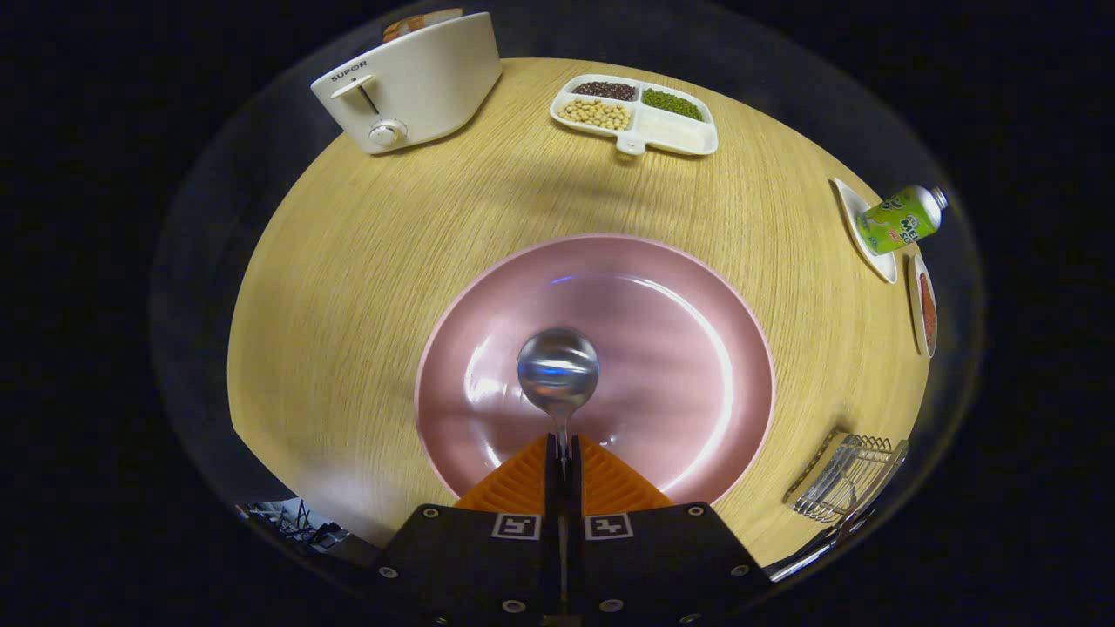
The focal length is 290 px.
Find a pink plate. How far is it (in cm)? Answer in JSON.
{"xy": [679, 407], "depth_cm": 15.9}
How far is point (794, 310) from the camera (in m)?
0.175
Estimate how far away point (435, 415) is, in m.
0.141
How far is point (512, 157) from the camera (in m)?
0.195
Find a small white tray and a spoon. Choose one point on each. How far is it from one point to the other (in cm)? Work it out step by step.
Small white tray: at (659, 129), depth ~ 18.9 cm
Spoon: at (559, 364), depth ~ 14.0 cm
Gap in the image plane ~ 24.4 cm
Depth gap = 18.9 - 14.0 = 4.9 cm
Straight-line distance = sqrt(gap in the image plane**2 + depth gap**2) = sqrt(24.4**2 + 4.9**2) = 24.9 cm
